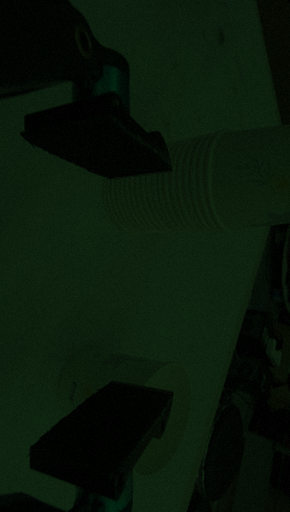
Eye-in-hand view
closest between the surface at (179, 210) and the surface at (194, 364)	The surface at (179, 210).
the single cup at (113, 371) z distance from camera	20 centimetres.
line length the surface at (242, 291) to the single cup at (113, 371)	36 centimetres.
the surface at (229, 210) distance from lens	19 centimetres.
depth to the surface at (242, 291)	50 centimetres.
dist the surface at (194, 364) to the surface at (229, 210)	26 centimetres.
